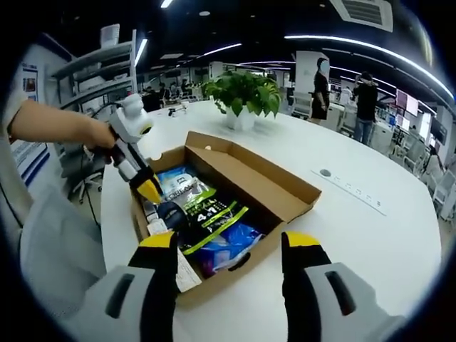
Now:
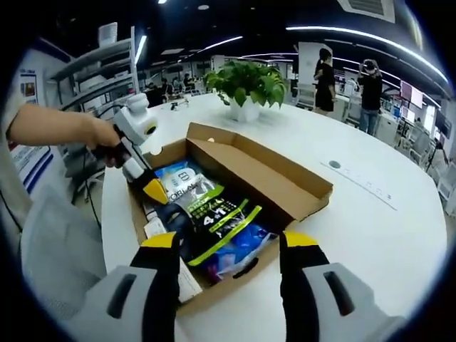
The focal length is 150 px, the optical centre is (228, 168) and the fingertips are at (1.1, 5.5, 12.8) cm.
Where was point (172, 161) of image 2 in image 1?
[170, 166]
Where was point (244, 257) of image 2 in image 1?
[238, 254]
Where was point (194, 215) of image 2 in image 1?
[189, 212]
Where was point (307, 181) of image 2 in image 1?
[297, 187]
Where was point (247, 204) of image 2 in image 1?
[236, 205]
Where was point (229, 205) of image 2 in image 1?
[220, 205]
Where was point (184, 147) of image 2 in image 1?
[183, 154]
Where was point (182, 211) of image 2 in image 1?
[178, 209]
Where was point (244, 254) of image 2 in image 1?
[238, 251]
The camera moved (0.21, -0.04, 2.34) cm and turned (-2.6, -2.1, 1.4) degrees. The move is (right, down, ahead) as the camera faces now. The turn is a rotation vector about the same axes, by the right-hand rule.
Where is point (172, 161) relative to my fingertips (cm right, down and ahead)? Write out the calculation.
Same point in image 1: (170, 166)
Lens distortion: small
Corrected for the turn = (170, 166) rotated by (2.6, 2.1, -1.4) degrees = (176, 161)
Disparity in x = 176 - 172 = 4 px, too small to triangulate
Depth by eye ≈ 33.6 cm
Right of the camera ≈ -13.2 cm
Down from the camera ≈ -1.7 cm
From the fingertips = (right, down, depth) - fingertips = (-13.2, -1.7, 33.6) - (1.1, 5.5, 12.8) = (-14.3, -7.2, 20.8) cm
Between the fingers? no
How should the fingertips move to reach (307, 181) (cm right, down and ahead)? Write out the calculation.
Same point in image 1: (297, 187)
Lens distortion: small
Corrected for the turn = (297, 187) rotated by (2.6, 2.1, -1.4) degrees = (304, 179)
Disparity in x = 304 - 307 = -3 px, too small to triangulate
Depth by eye ≈ 27.6 cm
Right of the camera ≈ 16.1 cm
Down from the camera ≈ 2.6 cm
From the fingertips = (right, down, depth) - fingertips = (16.1, 2.6, 27.6) - (1.1, 5.5, 12.8) = (15.0, -2.9, 14.8) cm
Between the fingers? no
